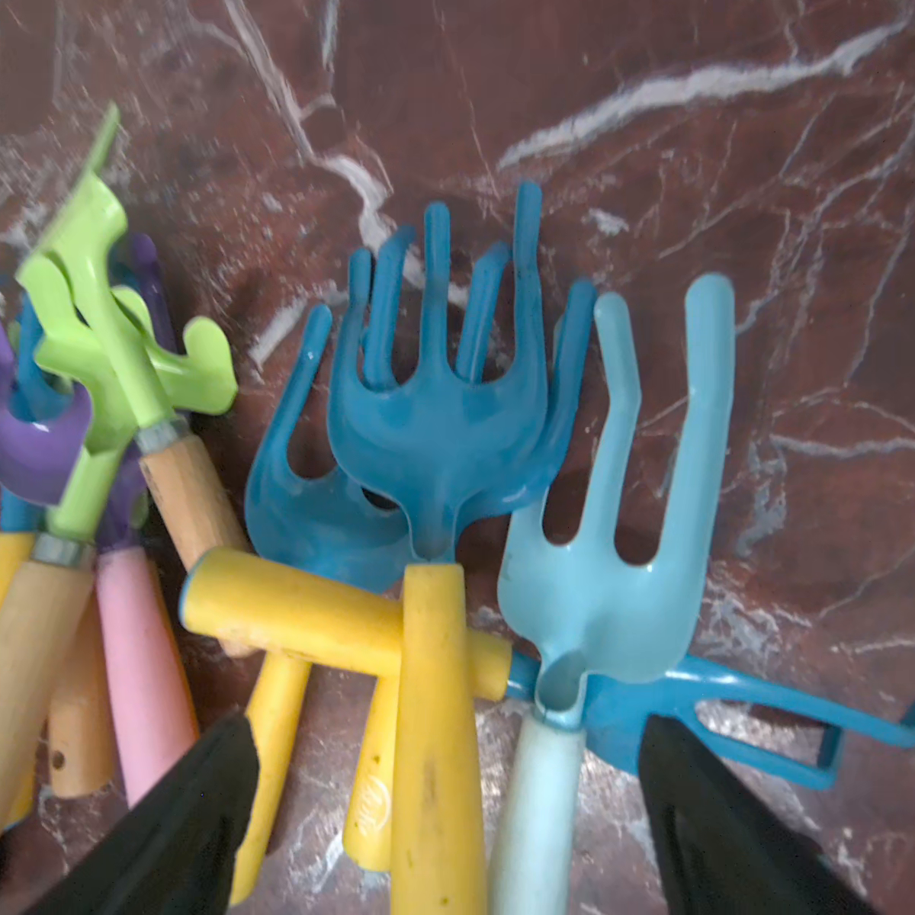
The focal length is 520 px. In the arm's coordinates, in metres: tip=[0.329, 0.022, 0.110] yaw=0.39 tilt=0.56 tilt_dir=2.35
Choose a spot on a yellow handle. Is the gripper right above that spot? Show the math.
Yellow handle: at (429, 714)
Spot straight below the gripper: (493, 642)
Gap right in the picture: about -0.013 m
Gap up in the picture: about -0.010 m
Picture right, in the arm's axes = (cos(yaw), sin(yaw)) = (cos(0.39), sin(0.39)) = (0.925, 0.380)
Picture up, in the arm's axes = (-sin(yaw), cos(yaw)) = (-0.380, 0.925)
Move = gap right * picture right + gap up * picture up = -0.013 * (0.925, 0.380) + (-0.010) * (-0.380, 0.925) = (-0.008, -0.014) m
New position = tip + move = (0.329, 0.022) + (-0.008, -0.014) = (0.321, 0.008) m
Length of the move = sqrt((-0.008)^2 + (-0.014)^2) = 0.016 m
Lined up (within 0.02 m)? 0.016 < 0.02, so yes
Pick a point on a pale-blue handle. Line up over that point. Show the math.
Pale-blue handle: at (540, 791)
Spot straight below the gripper: (493, 642)
Gap right in the picture: about 0.015 m
Gap up in the picture: about -0.033 m
Picture right, in the arm's axes = (cos(yaw), sin(yaw)) = (cos(0.39), sin(0.39)) = (0.925, 0.380)
Picture up, in the arm's axes = (-sin(yaw), cos(yaw)) = (-0.380, 0.925)
Move = gap right * picture right + gap up * picture up = 0.015 * (0.925, 0.380) + (-0.033) * (-0.380, 0.925) = (0.026, -0.025) m
New position = tip + move = (0.329, 0.022) + (0.026, -0.025) = (0.355, -0.003) m
Length of the move = sqrt(0.026^2 + (-0.025)^2) = 0.036 m
Lined up before the move (within 0.02 m)? 0.036 >= 0.02, so no
